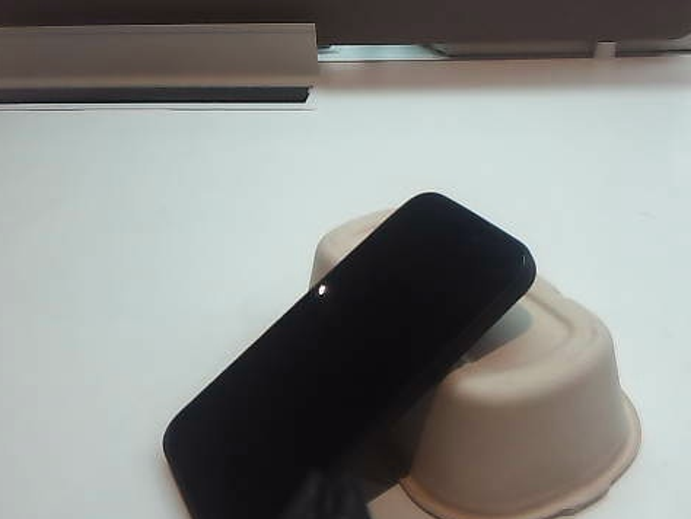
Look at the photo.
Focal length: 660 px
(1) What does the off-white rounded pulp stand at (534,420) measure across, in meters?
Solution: 0.10
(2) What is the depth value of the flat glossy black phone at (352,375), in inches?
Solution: 10
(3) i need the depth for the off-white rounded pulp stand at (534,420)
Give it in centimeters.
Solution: 25
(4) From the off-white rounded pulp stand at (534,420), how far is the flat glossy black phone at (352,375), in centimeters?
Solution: 7
